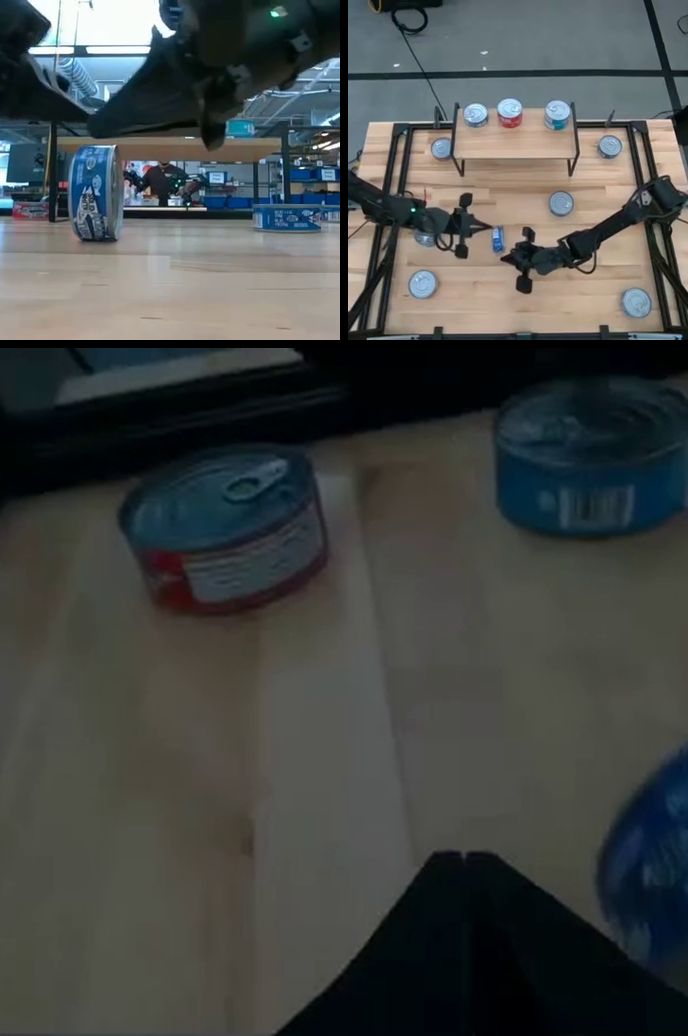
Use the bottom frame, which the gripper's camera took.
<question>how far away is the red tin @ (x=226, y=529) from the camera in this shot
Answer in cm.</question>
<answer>29.1 cm</answer>
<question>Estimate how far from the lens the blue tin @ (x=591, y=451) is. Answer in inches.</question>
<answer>11.6 in</answer>
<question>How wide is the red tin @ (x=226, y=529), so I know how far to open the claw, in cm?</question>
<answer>7.6 cm</answer>
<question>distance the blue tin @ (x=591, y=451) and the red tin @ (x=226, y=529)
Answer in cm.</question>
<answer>14.7 cm</answer>
